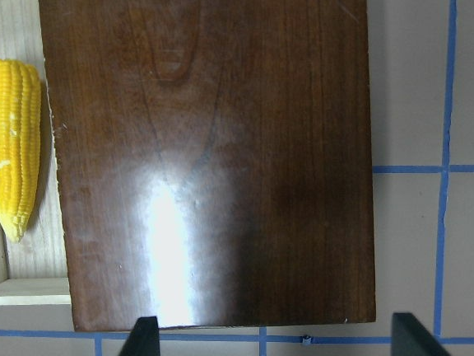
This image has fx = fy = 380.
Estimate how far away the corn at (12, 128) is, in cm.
37.8
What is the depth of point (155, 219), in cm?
31.7
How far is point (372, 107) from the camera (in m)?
0.501
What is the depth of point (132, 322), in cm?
32.7
